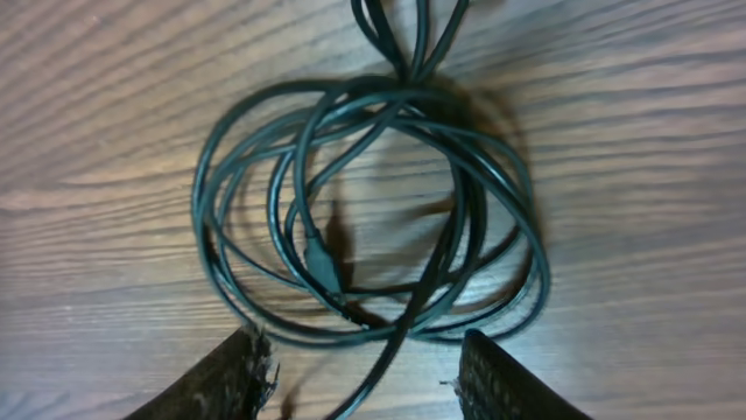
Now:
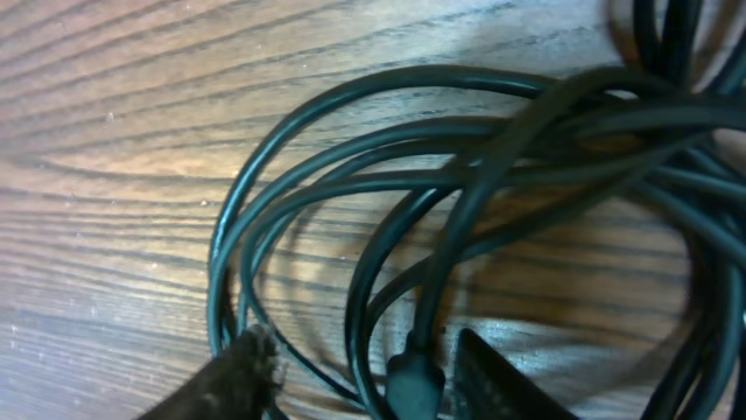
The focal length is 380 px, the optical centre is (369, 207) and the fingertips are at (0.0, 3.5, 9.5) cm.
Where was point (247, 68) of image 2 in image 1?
[185, 97]
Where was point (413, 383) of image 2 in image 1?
[316, 257]
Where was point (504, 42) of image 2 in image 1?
[324, 59]
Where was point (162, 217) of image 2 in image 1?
[155, 203]
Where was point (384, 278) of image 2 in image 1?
[286, 208]
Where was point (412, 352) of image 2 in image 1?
[308, 240]
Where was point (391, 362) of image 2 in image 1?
[304, 252]
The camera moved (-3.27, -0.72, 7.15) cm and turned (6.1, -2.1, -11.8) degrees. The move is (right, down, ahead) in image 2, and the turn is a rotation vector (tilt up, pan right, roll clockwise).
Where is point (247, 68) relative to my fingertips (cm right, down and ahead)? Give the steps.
Match in image 1: (185, 97)
Lens distortion: small
With the camera's turn undone = (185, 97) rotated by (-6.1, 2.1, 11.8) degrees = (228, 109)
Disparity in y = 109 - 68 = 41 px
Pixels from centre = 109 - 207 = -98 px
Depth = (focal length · move down - pixels from centre · move ahead) / disparity = (380 · (-0.72) - (-98) · 7.15) / 41 = (-273.6 - (-700.7)) / 41 = 427.1 / 41 = 10.4 cm
Right of the camera = (x - centre x) · depth / focal length = (247 - 369) · 10.4 / 380 = -3.3 cm
Down from the camera = (y - centre y) · depth / focal length = (68 - 207) · 10.4 / 380 = -3.8 cm
From the fingertips = (right, down, depth) - fingertips = (-3.3, -3.8, 10.4) - (0.0, 3.5, 9.5) = (-3.3, -7.3, 0.9) cm
If I closed now, would that point be between the fingertips? no
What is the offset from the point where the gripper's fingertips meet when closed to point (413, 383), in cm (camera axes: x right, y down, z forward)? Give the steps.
Match in image 1: (316, 257)
Lens distortion: small
With the camera's turn undone = (316, 257) rotated by (-6.1, 2.1, 11.8) degrees = (316, 288)
Disparity in x = 316 - 413 = -97 px
Pixels from centre = 316 - 369 = -53 px
Depth = (focal length · move right - pixels from centre · move ahead) / disparity = (380 · (-3.27) - (-53) · 7.15) / (-97) = (-1242.6 - (-378.95)) / (-97) = -863.65 / (-97) = 8.9 cm
Right of the camera = (x - centre x) · depth / focal length = (413 - 369) · 8.9 / 380 = 1.0 cm
Down from the camera = (y - centre y) · depth / focal length = (383 - 207) · 8.9 / 380 = 4.1 cm
From the fingertips = (right, down, depth) - fingertips = (1.0, 4.1, 8.9) - (0.0, 3.5, 9.5) = (1.0, 0.6, -0.6) cm
If I closed now, would that point be between the fingertips? yes
